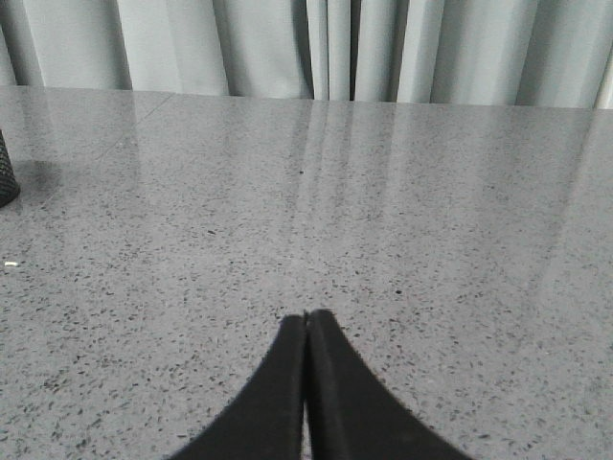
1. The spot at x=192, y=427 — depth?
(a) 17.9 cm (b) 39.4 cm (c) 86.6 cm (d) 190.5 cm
a
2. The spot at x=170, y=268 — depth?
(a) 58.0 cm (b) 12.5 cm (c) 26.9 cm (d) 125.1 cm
c
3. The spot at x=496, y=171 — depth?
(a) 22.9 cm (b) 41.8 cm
b
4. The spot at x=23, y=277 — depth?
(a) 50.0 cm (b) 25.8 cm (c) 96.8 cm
b
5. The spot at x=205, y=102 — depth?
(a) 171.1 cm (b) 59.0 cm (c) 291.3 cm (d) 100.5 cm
b
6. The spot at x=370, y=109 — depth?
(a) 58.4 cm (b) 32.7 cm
a
